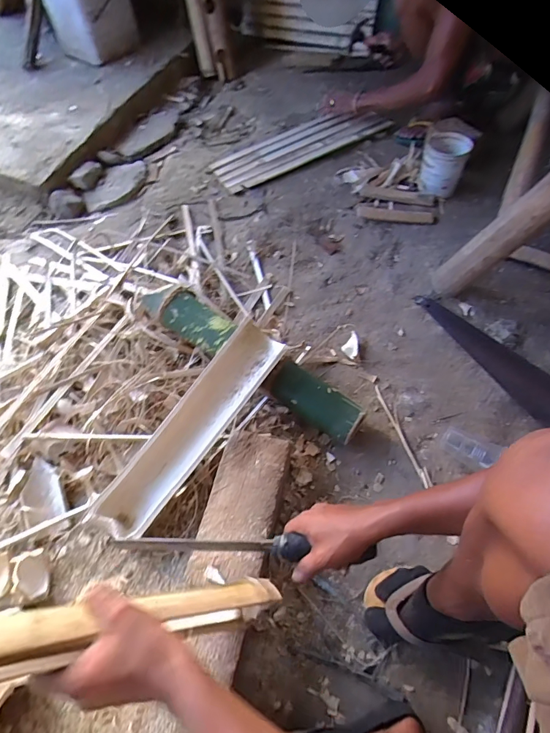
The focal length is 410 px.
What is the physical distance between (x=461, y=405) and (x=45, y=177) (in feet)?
4.347

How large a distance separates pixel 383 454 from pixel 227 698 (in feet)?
1.622

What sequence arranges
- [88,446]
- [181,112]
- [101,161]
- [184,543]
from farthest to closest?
[181,112] > [101,161] > [88,446] > [184,543]

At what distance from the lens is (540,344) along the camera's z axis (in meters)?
0.864

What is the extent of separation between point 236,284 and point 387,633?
0.759 meters

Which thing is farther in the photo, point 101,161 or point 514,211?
point 101,161

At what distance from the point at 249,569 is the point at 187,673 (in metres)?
0.258

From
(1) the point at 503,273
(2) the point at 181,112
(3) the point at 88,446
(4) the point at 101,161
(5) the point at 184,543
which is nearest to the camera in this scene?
(5) the point at 184,543

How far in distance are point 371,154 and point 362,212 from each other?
0.983ft

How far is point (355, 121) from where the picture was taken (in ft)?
4.374

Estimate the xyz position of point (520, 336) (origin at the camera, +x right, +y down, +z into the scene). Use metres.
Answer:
(0.520, -0.064, 0.864)

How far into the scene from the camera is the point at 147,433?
0.756m

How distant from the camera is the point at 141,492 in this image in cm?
70.6

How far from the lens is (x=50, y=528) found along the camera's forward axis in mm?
714

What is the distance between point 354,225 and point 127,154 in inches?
34.50

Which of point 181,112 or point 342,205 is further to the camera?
point 181,112

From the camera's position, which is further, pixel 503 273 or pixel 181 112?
pixel 181 112

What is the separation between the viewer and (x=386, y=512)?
0.467 m

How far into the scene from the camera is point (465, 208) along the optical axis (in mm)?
1107

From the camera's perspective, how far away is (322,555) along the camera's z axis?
0.477 metres

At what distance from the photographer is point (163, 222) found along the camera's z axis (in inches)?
44.39

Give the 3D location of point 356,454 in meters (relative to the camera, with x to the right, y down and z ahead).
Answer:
(0.152, 0.166, 0.766)

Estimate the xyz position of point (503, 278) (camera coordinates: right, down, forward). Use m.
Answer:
(0.546, -0.210, 0.976)
